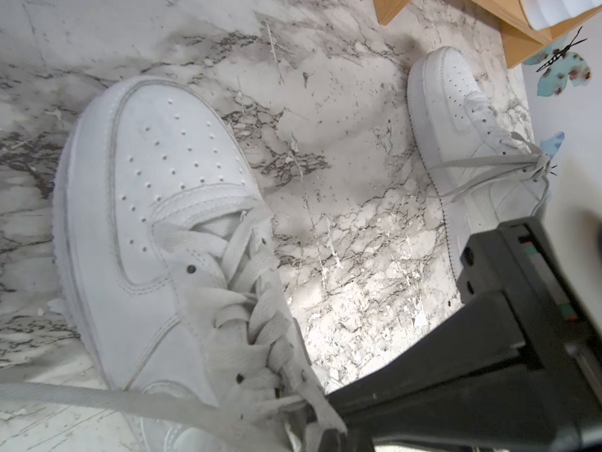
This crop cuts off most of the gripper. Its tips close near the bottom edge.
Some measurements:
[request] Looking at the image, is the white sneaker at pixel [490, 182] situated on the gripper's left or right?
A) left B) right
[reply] B
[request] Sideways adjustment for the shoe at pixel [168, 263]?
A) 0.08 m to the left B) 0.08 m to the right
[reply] A
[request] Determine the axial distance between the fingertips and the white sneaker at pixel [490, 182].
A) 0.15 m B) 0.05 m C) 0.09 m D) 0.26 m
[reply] D
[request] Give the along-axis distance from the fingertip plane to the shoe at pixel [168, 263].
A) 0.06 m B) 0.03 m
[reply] A
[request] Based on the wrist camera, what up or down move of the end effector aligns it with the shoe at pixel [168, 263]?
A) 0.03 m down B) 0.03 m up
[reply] B
